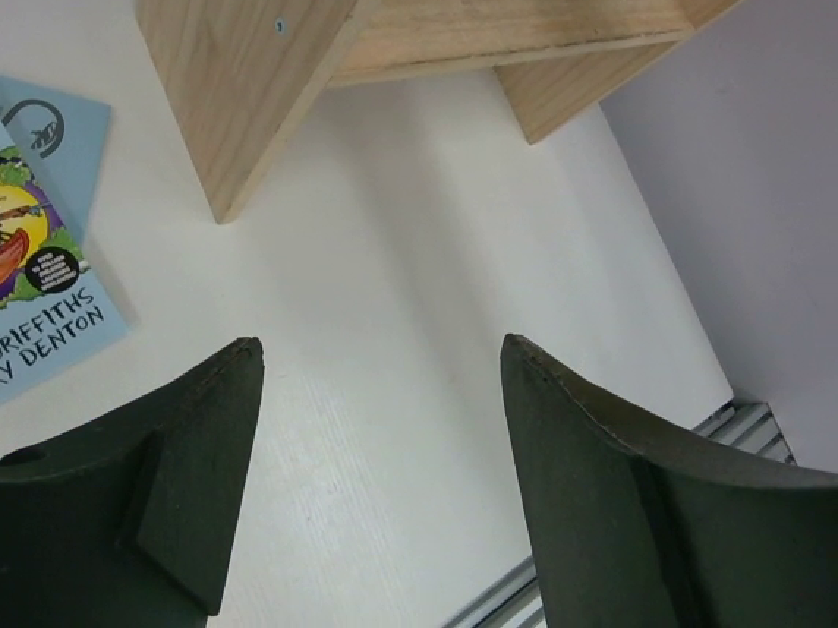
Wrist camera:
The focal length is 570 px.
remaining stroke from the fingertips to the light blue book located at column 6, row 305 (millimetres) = 137
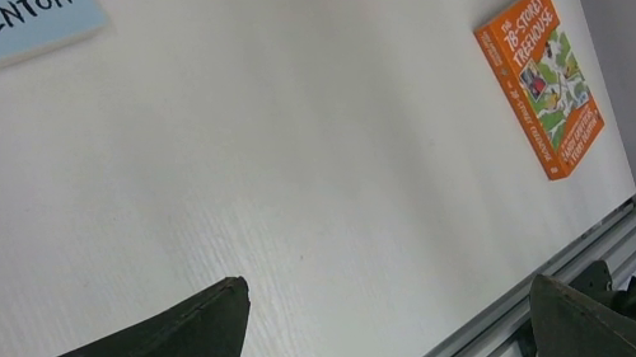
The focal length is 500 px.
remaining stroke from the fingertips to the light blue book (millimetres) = 177
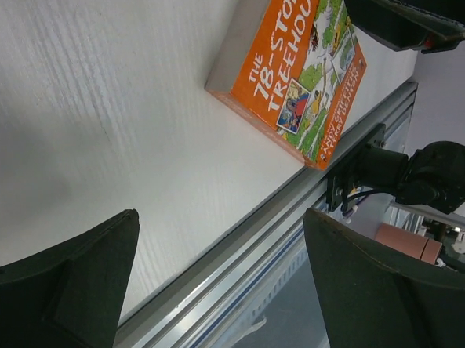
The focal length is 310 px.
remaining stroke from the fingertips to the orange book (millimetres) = 133
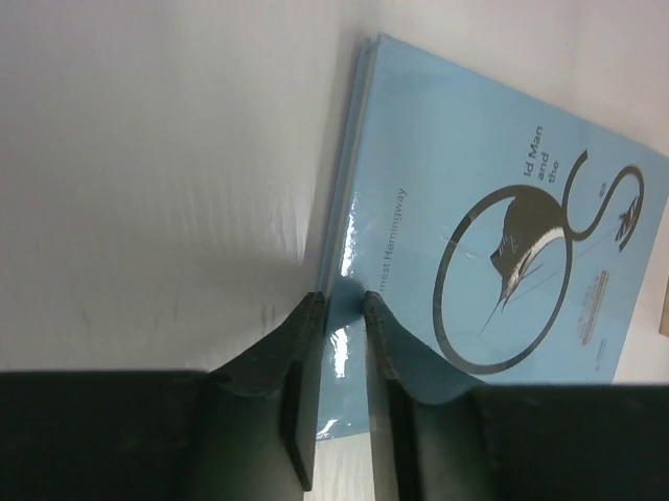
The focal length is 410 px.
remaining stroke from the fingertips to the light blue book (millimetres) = 45
